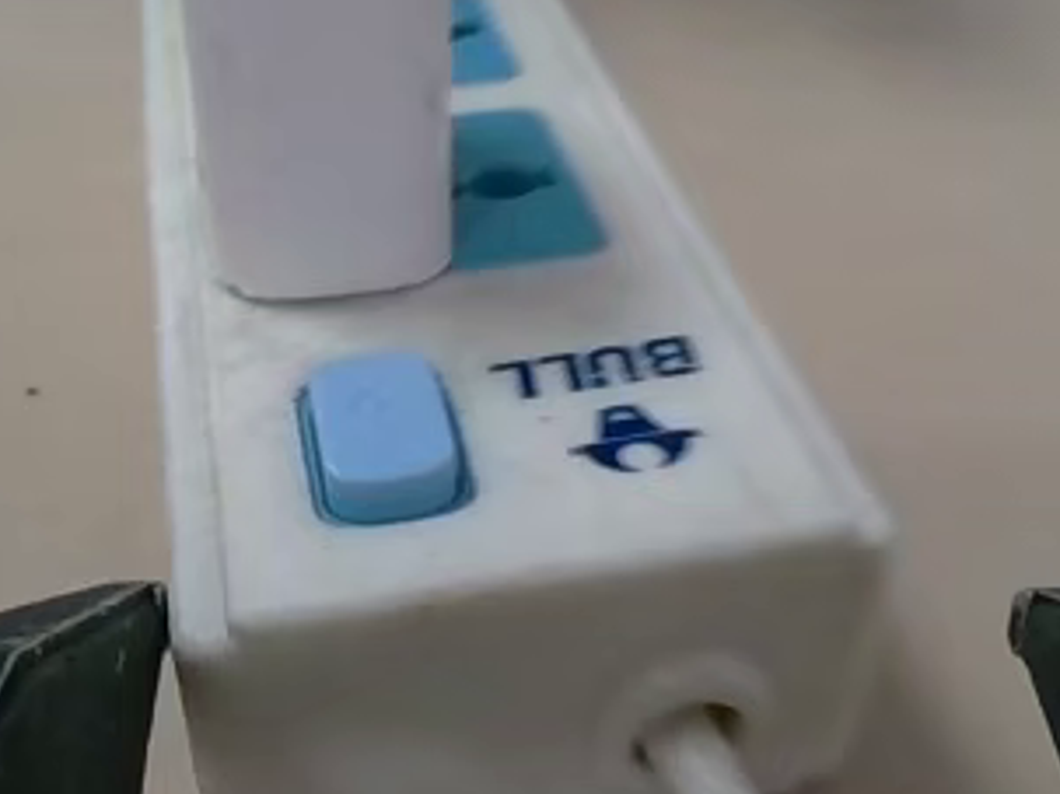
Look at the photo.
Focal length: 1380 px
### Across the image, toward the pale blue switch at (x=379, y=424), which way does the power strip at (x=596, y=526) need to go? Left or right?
Left.

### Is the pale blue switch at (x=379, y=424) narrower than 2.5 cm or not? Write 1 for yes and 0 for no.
1

